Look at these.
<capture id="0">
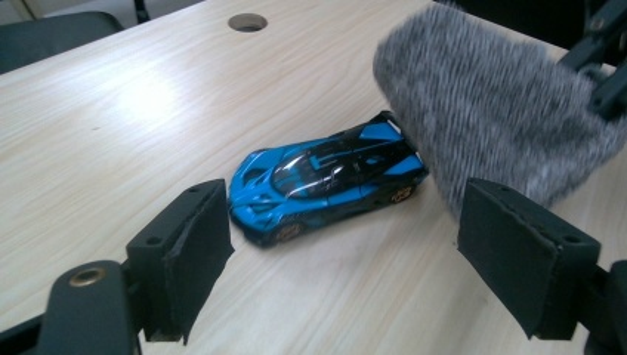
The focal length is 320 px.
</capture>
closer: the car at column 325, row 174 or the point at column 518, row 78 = point at column 518, row 78
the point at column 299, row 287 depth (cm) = 20.3
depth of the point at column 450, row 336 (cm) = 19.0
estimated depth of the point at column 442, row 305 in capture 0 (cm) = 20.1
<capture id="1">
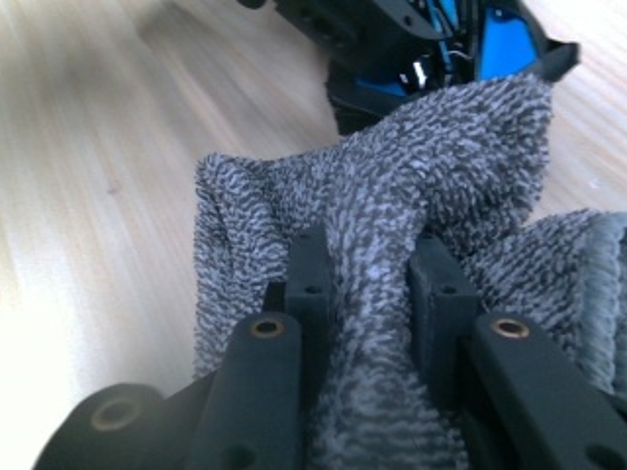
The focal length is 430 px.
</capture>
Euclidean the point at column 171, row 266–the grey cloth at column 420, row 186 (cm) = 9.1
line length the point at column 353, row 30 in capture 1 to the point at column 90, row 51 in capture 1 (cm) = 14.9
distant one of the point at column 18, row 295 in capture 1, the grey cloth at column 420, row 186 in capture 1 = point at column 18, row 295 in capture 1
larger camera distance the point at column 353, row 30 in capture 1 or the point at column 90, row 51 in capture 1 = point at column 90, row 51 in capture 1
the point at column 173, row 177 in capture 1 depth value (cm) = 15.7
